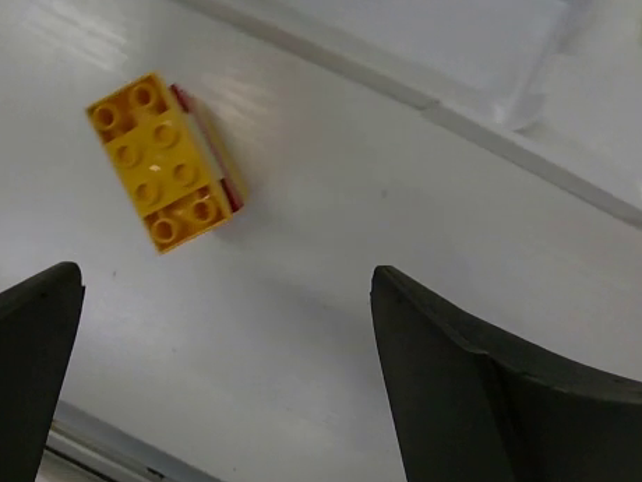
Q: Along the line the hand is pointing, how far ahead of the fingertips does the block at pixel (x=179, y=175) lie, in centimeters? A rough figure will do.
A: 6 cm
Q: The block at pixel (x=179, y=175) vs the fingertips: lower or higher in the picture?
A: higher
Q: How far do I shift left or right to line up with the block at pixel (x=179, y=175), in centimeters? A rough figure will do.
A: left by 2 cm
